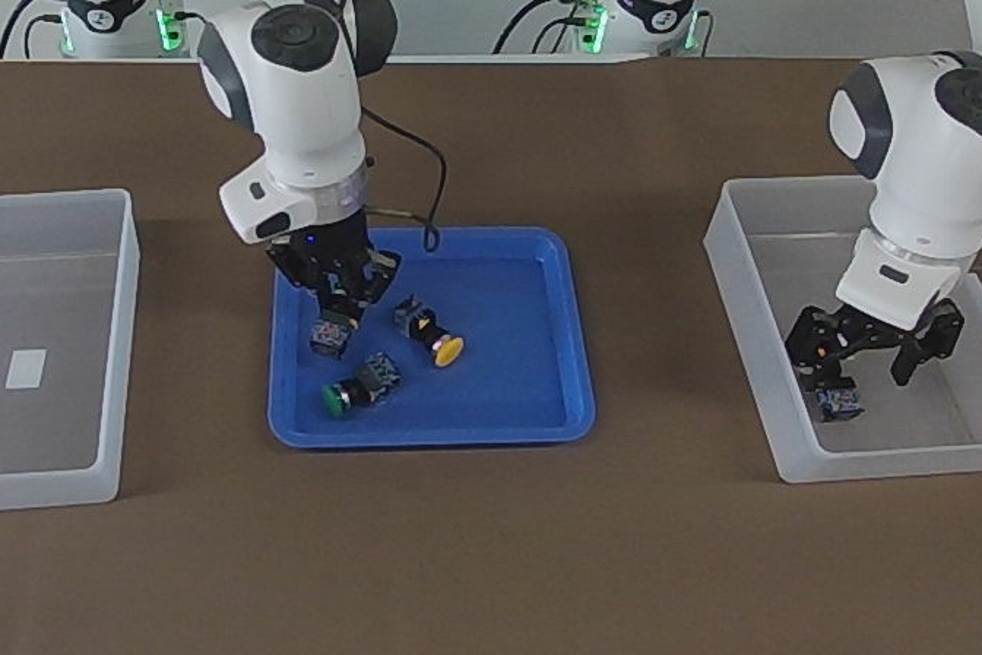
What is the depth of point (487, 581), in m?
0.841
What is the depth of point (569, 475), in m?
0.903
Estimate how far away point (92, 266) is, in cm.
103.0
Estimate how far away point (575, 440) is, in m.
0.922
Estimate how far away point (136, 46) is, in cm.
133.8
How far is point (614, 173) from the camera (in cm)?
113.7
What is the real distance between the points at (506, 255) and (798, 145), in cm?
43.6
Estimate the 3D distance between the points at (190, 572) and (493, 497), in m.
0.298
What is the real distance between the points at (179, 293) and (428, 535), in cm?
38.8
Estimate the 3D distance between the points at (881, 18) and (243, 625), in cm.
196.1
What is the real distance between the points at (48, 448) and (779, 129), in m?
0.965
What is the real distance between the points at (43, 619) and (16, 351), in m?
0.286
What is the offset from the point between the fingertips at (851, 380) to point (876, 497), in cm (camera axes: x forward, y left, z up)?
-0.2, -2.4, -11.7
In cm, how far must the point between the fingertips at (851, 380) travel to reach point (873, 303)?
20.7
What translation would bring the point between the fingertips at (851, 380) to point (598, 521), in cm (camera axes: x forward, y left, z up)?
-2.4, 25.9, -13.3
